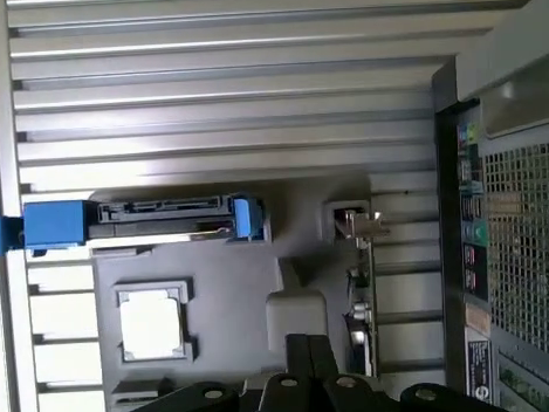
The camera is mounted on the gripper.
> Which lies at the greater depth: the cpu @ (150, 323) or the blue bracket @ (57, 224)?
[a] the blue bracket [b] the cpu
[b]
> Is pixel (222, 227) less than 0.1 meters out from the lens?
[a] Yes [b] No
[b]
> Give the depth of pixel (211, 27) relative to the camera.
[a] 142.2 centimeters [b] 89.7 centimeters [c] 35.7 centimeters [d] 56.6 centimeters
[c]
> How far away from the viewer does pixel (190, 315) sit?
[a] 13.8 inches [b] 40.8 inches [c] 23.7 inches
[a]
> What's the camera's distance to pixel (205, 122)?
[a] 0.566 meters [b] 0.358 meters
[b]
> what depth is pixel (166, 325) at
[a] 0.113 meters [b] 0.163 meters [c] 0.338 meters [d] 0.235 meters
[c]
